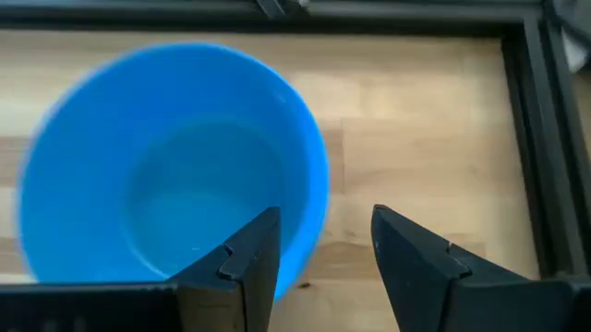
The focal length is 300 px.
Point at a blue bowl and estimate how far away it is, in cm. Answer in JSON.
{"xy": [179, 146], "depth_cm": 16.0}
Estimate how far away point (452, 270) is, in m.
0.063
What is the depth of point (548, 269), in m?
0.149
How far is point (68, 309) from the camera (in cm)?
3.5
